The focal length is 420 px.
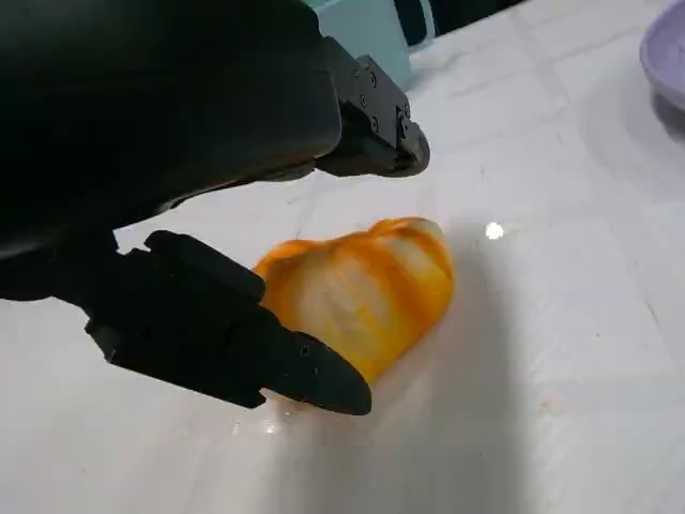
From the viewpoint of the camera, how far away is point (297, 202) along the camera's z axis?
341mm

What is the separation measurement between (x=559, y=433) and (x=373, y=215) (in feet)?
0.569

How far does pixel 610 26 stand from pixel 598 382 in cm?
32.4

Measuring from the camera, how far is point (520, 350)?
16.1 cm

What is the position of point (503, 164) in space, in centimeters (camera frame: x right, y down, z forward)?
(9.4, -5.8, 25.6)

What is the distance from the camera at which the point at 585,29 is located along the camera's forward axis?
1.139 ft

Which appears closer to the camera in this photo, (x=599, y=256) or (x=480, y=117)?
(x=599, y=256)

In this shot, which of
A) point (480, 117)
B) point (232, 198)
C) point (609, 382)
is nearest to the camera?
point (609, 382)

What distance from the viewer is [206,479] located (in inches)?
7.24

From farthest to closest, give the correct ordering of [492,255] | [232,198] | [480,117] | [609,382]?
[232,198]
[480,117]
[492,255]
[609,382]

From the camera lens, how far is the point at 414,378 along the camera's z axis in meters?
0.175

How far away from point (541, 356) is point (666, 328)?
0.042 metres

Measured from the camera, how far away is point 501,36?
41.7cm

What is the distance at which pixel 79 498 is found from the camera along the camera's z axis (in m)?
0.207

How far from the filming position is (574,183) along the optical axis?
0.217 meters

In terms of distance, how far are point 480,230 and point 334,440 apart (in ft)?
0.416

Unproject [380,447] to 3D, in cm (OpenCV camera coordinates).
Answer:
(1.2, 7.2, 16.0)

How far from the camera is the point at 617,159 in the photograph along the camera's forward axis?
8.51 inches

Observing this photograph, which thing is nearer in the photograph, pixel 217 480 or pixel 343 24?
pixel 217 480

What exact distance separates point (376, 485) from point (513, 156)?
7.92 inches

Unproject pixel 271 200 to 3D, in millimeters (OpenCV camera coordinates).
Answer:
(-67, -50, 366)

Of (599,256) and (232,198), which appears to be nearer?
(599,256)

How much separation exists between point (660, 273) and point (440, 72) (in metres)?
0.321
